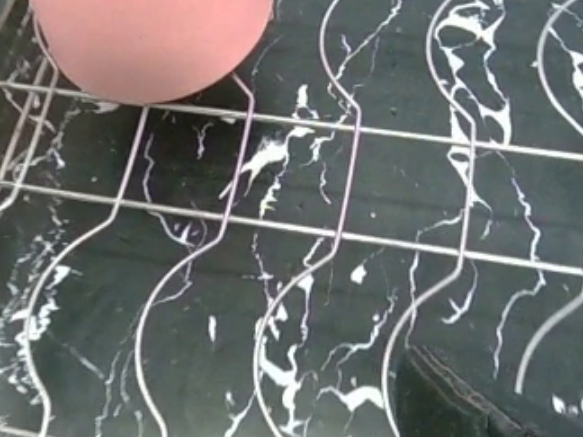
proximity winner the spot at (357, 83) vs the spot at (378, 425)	spot at (378, 425)
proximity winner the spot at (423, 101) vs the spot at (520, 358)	spot at (520, 358)
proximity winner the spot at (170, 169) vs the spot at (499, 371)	spot at (499, 371)
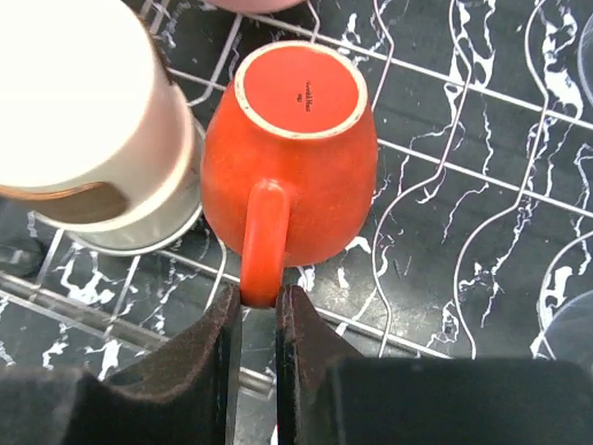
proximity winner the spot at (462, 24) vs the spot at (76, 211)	spot at (76, 211)
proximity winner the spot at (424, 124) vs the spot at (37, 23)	spot at (37, 23)
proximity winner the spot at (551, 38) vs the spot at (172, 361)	spot at (172, 361)
